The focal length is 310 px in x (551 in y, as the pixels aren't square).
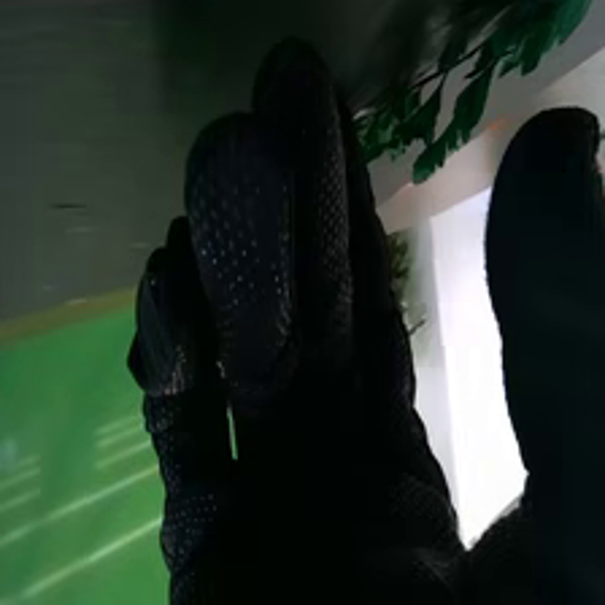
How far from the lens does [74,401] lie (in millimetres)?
1046

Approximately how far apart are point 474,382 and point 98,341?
7.844ft

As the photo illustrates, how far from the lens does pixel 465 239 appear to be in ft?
7.373

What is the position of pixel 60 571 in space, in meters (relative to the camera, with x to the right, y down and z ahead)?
(-0.810, 0.505, 1.003)

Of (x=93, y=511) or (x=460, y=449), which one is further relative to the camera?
(x=460, y=449)

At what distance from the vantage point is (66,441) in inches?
40.50

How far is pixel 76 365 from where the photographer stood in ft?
3.465

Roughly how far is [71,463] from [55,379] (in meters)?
0.170

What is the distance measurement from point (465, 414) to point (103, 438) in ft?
7.662

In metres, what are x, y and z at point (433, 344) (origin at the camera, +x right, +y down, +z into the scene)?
(1.001, 0.193, 2.377)

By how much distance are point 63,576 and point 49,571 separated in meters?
0.039

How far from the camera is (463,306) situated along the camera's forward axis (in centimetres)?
229.2

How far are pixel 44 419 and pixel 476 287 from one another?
2.509 metres

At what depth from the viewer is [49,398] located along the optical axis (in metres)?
1.015

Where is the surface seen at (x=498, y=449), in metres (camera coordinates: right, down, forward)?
(1.484, 0.646, 2.328)

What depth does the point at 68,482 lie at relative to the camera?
1.025 metres

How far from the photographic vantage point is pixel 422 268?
7.815ft

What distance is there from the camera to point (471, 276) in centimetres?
226.7

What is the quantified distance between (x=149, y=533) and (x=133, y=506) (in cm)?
8.4

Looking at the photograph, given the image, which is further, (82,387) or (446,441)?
(446,441)

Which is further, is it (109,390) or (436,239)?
(436,239)
